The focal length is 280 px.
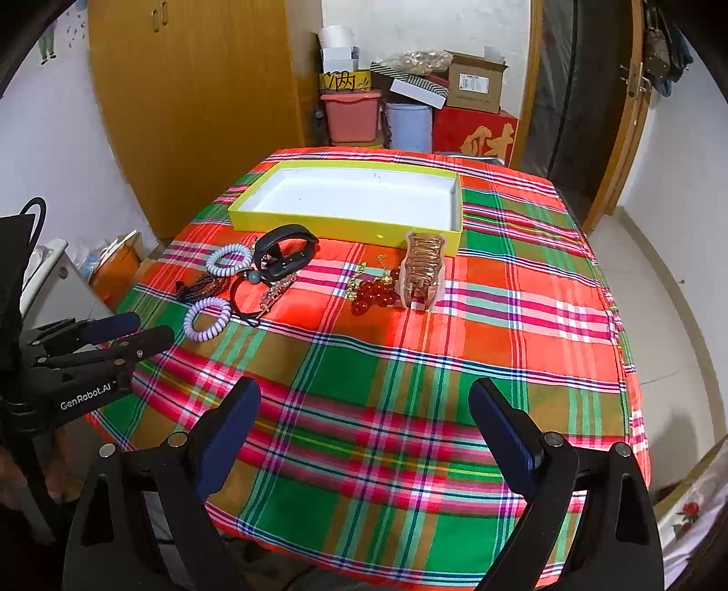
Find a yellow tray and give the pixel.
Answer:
[314,225]

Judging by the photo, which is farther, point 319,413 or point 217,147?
point 217,147

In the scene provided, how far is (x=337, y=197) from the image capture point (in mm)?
362

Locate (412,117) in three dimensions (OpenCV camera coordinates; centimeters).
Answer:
(19.5, -72.2, 89.1)

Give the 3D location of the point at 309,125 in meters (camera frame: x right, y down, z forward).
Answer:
(-0.175, -0.598, 0.782)

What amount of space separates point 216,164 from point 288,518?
3.312 ft

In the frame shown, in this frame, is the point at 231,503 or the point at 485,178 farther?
the point at 485,178

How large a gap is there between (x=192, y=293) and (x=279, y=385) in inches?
5.92

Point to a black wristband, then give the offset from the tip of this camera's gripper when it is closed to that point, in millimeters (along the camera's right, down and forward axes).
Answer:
[282, 255], offset (-87, -91, 161)

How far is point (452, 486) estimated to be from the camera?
14.9 cm

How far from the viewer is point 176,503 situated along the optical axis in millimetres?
43

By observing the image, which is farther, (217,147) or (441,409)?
(217,147)

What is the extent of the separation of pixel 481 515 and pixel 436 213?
0.322m

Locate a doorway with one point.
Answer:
(583, 105)

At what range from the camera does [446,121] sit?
944mm

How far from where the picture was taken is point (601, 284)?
251 millimetres

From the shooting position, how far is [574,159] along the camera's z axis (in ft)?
4.188

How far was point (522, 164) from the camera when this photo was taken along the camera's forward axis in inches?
56.76

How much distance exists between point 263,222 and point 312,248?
81 mm

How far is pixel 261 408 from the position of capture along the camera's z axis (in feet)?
0.622

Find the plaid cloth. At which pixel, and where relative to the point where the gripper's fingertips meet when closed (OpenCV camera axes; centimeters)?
(410, 364), offset (3.6, 0.9, 8.1)
